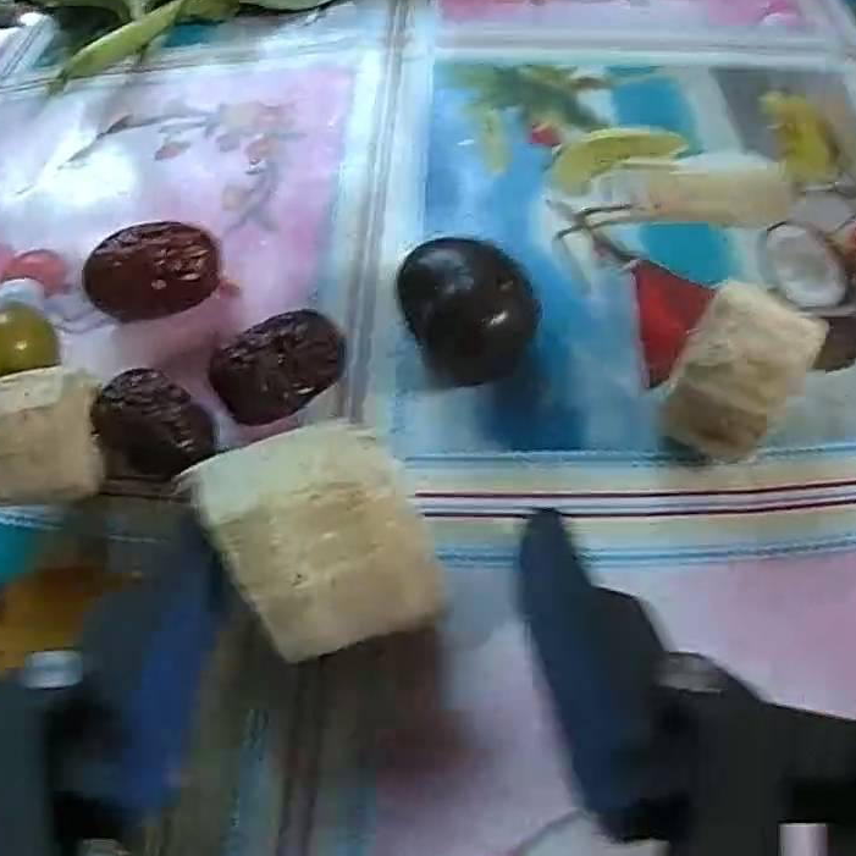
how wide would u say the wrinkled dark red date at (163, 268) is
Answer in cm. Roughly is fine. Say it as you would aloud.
Two centimetres.
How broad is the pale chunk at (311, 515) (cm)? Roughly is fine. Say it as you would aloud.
Three centimetres.
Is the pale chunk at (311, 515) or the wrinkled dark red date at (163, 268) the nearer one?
The pale chunk.
